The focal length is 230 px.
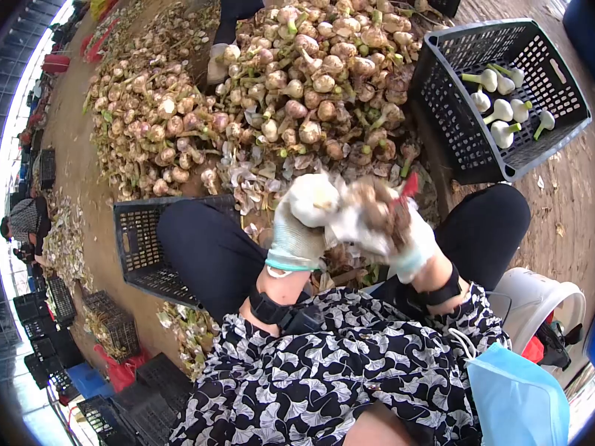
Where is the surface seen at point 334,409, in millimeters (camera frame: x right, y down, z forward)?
(30, 163, 148)

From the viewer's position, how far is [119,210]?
2.062 ft

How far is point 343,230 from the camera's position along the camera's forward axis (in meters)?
0.21

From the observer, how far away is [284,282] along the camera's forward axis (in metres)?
0.28

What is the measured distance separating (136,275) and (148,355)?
768 millimetres

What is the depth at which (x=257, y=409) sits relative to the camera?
0.15 m

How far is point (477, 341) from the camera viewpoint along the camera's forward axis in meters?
0.20

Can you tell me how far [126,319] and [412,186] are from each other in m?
1.62

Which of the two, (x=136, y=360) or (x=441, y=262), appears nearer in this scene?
(x=441, y=262)

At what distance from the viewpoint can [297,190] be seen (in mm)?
266

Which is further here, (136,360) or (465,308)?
(136,360)

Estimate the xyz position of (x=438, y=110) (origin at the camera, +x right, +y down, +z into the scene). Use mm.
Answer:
(315, -250, 397)

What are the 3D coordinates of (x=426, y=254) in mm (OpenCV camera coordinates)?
(148, 37, 233)

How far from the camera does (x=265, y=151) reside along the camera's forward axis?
0.59 metres

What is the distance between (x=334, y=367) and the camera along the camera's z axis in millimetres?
195

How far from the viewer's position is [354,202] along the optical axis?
21.8cm

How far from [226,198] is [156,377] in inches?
38.47

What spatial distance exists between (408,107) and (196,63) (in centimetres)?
84.1

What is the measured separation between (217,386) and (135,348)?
1.42 metres

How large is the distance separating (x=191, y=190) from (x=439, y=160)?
0.80 meters

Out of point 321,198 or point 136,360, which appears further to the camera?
point 136,360
